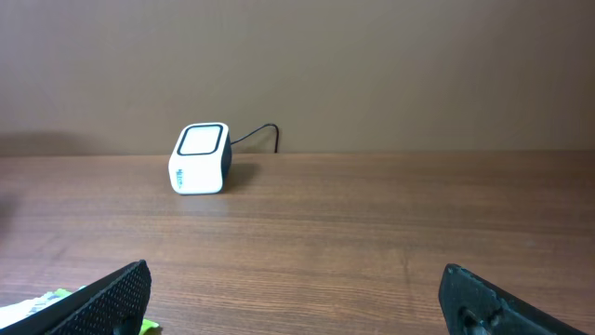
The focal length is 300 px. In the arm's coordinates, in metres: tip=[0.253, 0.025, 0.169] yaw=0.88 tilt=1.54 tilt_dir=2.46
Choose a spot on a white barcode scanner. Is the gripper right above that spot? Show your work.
White barcode scanner: at (201, 154)
Spot straight below the gripper: below the image
Gap right in the image ≈ -0.166 m
Gap up in the image ≈ 0.381 m
Image right, in the arm's axes = (cos(yaw), sin(yaw)) = (cos(0.88), sin(0.88)) = (0.637, 0.771)
Image up, in the arm's axes = (-sin(yaw), cos(yaw)) = (-0.771, 0.637)
Move = gap right × image right + gap up × image up = -0.166 × (0.637, 0.771) + 0.381 × (-0.771, 0.637) = (-0.399, 0.115) m
Goal = tip + move = (0.253, 0.025) + (-0.399, 0.115) = (-0.146, 0.140) m
Distance to move = √((-0.399)² + 0.115²) = 0.415 m
Lined up (within 0.02 m)? 0.415 ≥ 0.02, so no
